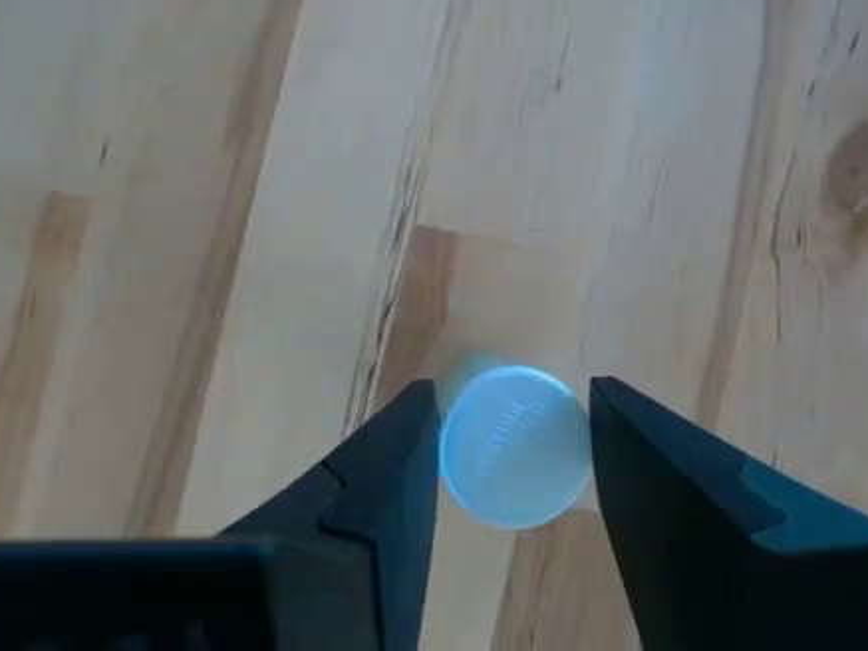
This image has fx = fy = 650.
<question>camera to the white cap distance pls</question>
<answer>~4 inches</answer>
